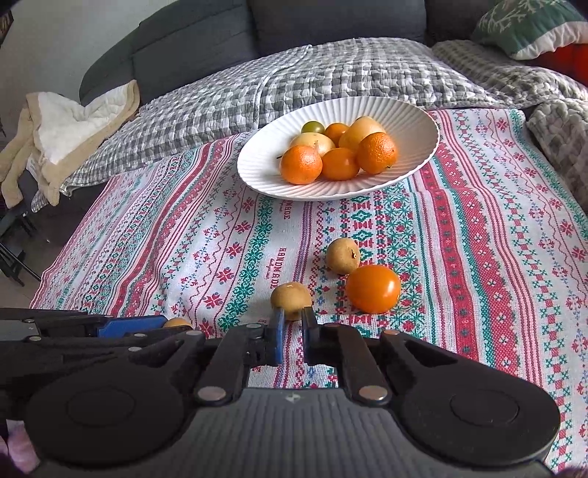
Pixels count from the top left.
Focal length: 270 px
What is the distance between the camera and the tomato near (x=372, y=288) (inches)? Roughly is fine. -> 6 in.
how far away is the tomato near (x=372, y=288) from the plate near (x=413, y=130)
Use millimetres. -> 185 mm.
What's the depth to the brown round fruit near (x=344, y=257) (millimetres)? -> 184 mm.
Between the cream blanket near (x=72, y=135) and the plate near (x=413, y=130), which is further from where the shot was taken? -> The cream blanket.
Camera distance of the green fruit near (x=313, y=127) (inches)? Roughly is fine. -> 11 in.
